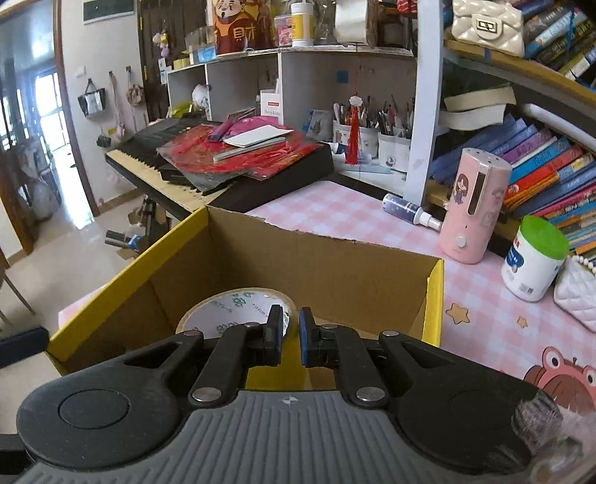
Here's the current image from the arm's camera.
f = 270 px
[request] Is the separation between the point at column 438, row 333 and the camera under 0.1 meters?
[reply] No.
[request] Depth to the point at column 60, row 204, please. Roughly is fine.
[reply] About 2.4 meters.
[request] What's the distance from my viewpoint to the point at column 87, row 273? Roughly is fine.
[reply] About 1.5 meters.
